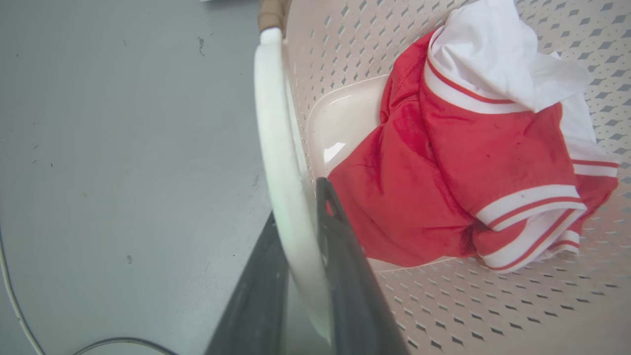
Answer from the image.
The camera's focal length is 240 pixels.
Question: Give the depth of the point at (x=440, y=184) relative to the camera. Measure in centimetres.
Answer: It's about 18.8 cm away.

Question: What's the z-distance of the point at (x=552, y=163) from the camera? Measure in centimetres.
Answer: About 16.4 cm.

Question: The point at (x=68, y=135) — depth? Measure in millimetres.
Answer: About 233 mm from the camera.

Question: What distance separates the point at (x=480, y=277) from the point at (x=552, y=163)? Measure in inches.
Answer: Roughly 3.9 in.

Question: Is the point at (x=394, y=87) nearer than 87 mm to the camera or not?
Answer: no

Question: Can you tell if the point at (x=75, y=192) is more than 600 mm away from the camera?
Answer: no

